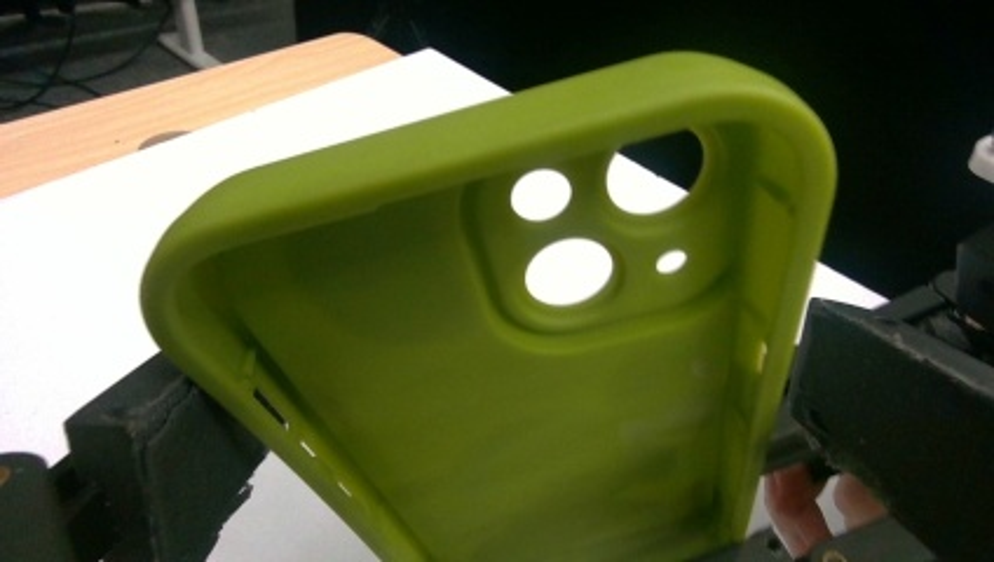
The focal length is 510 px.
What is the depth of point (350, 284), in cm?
6.9
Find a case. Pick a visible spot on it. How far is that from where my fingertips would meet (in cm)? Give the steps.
Where the fingertips would meet: at (543, 310), depth ≈ 11.2 cm
Case: at (470, 387), depth ≈ 8.6 cm
Forward = object depth - fingertip depth = 8.6 - 11.2 = -2.6 cm
Right of the fingertips ≈ -1.5 cm
Down from the fingertips ≈ 1.2 cm
Distance = √(forward² + right² + down²) = √((-2.6)² + (-1.5)² + 1.2²) = 3.2 cm
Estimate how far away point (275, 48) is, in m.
1.707
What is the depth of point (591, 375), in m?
0.089
